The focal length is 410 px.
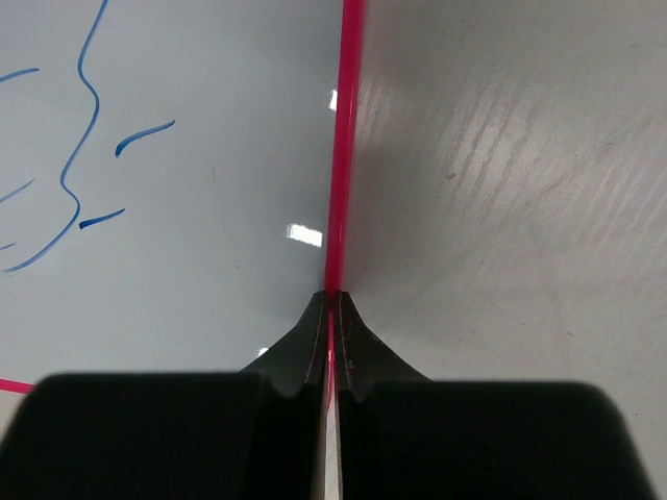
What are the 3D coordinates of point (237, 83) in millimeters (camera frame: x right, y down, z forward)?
(-32, -55, 131)

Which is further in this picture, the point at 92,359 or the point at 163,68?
the point at 92,359

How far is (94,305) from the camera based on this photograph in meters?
0.17

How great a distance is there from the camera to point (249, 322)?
0.17 metres

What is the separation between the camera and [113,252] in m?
0.16

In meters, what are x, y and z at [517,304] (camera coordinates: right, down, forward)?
(0.065, 0.018, 0.145)

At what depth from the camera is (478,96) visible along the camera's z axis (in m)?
0.12

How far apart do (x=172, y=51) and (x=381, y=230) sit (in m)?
0.09

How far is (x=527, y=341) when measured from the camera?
14.9 centimetres

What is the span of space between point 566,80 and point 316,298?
10.1 centimetres

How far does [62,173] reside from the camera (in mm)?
153

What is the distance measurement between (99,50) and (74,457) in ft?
0.48

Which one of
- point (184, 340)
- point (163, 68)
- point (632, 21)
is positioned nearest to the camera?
point (632, 21)

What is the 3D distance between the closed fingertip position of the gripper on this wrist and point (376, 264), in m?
0.02

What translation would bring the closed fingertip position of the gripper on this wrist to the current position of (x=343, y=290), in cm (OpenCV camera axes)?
(0.5, -0.5, 0.4)

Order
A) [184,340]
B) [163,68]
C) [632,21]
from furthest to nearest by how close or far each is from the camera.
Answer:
1. [184,340]
2. [163,68]
3. [632,21]

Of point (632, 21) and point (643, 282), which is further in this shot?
point (643, 282)

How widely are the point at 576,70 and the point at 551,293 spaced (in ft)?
0.23

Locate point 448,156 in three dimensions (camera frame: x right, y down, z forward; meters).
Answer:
(0.036, -0.032, 0.130)

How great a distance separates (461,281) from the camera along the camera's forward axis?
14.5 cm

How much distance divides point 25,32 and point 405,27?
12.6 cm

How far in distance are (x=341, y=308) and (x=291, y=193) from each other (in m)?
0.04

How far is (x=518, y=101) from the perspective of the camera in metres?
0.12

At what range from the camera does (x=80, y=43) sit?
0.13m

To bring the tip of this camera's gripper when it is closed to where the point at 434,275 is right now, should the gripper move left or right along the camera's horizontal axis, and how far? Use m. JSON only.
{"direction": "right", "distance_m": 0.037}

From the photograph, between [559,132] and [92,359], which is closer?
[559,132]

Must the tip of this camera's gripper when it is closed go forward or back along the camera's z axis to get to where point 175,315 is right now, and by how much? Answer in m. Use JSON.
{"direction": "forward", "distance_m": 0.020}
